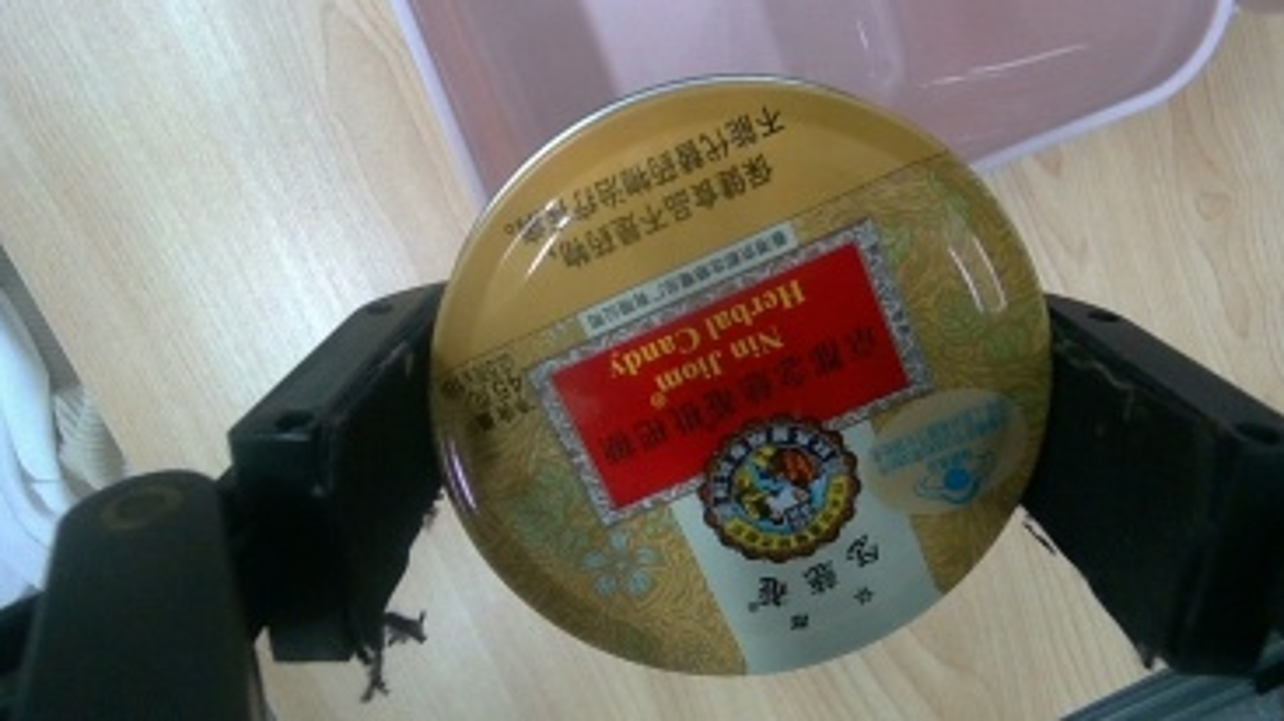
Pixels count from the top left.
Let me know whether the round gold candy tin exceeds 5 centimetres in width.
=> Yes
